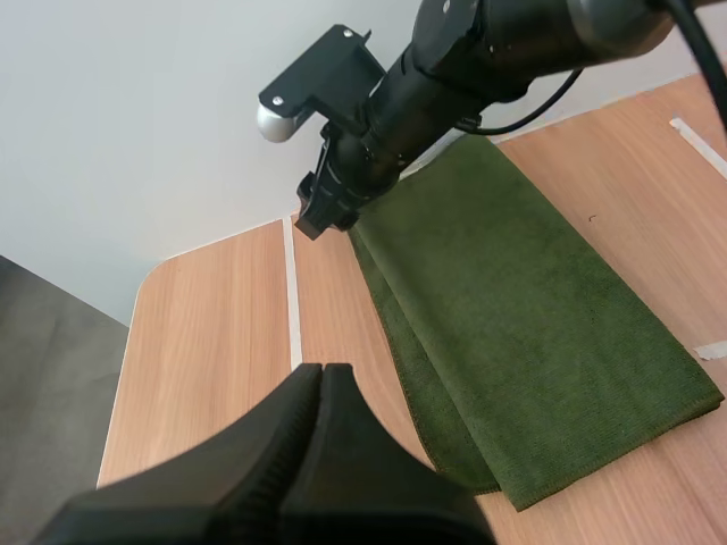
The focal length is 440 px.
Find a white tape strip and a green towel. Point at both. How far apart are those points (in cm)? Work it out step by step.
White tape strip: at (291, 273), depth ~ 50.7 cm
Green towel: at (539, 371), depth ~ 35.9 cm
Difference in the image plane ~ 24.3 cm
Depth difference = 50.7 - 35.9 = 14.8 cm
Total distance = sqrt(difference in the image plane**2 + depth difference**2) = sqrt(24.3**2 + 14.8**2) = 28.5 cm
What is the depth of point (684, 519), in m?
0.281
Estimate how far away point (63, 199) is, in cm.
48.3
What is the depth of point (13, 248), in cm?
52.8
